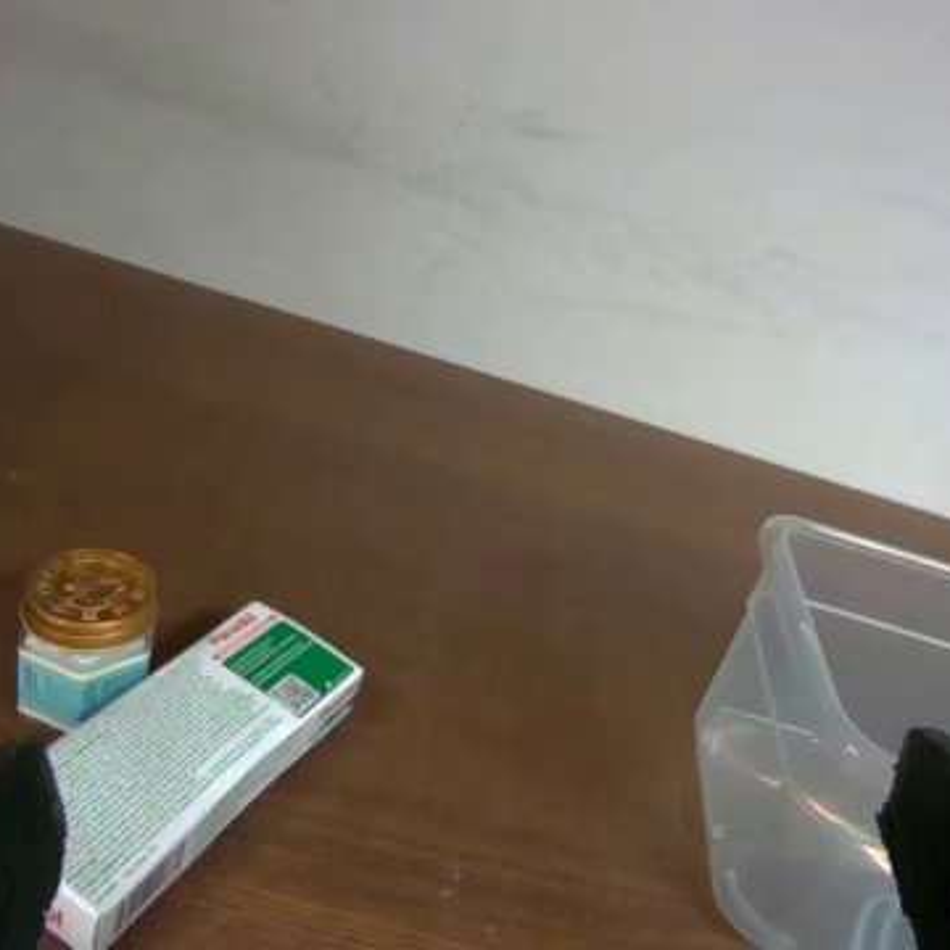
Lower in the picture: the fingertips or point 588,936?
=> In the picture, point 588,936 appears lower than the fingertips.
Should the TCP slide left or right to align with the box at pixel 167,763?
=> Left, as far as I can tell.
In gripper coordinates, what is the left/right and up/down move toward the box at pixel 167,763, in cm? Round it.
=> Go 9 centimetres left and 11 centimetres down.
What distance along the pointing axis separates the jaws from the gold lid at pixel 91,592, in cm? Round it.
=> Close to 15 centimetres.
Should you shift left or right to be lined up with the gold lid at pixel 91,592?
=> Left, that's it.
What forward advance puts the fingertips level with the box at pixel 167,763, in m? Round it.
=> 0.12 metres or so.
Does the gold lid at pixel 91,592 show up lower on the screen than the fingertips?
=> No.
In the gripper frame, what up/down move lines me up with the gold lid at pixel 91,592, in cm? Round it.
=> Move 8 centimetres down.
